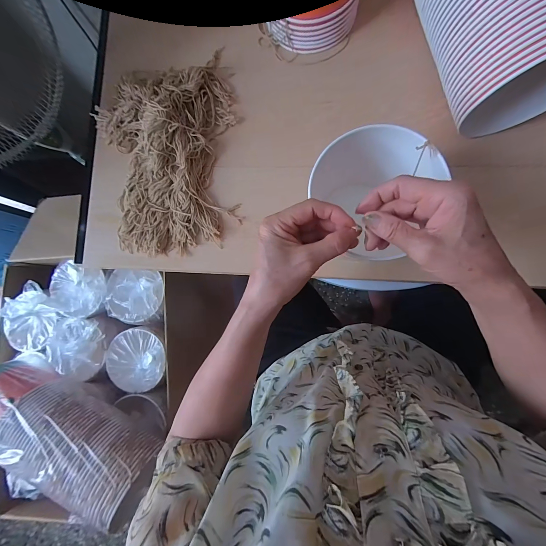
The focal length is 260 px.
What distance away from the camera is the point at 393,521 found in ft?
0.581

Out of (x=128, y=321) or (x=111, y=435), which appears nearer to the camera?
(x=111, y=435)

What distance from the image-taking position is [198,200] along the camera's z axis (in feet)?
1.506

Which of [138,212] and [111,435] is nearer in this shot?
[138,212]

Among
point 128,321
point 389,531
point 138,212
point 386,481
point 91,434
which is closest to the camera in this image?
point 389,531

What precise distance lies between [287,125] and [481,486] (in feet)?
1.882

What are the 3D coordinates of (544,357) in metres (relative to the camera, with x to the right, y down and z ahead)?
(0.256, 0.080, 0.243)

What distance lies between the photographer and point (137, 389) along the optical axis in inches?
26.21

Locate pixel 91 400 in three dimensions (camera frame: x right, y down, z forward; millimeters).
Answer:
(-432, 305, 614)

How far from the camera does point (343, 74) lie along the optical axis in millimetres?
482

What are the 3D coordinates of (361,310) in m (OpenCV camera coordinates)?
(0.363, 0.152, 1.055)

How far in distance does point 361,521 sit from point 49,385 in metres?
0.709

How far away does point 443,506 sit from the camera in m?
0.180

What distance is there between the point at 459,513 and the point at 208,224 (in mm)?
442

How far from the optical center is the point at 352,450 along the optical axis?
0.216 m

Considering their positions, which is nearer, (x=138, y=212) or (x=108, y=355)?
(x=138, y=212)

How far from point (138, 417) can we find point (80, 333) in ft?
0.884

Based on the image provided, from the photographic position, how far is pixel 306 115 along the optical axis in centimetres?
51.2

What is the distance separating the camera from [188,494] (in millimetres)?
238

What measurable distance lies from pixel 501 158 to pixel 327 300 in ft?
2.249

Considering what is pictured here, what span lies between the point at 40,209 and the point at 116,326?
1.705 ft

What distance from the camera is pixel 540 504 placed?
18.1 centimetres

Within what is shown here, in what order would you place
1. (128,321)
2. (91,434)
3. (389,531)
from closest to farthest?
(389,531) → (91,434) → (128,321)
